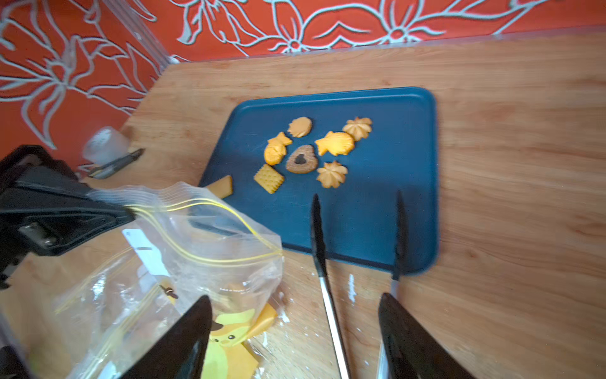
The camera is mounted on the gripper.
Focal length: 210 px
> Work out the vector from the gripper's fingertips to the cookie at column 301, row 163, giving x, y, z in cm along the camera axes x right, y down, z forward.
(0.8, -8.2, 24.8)
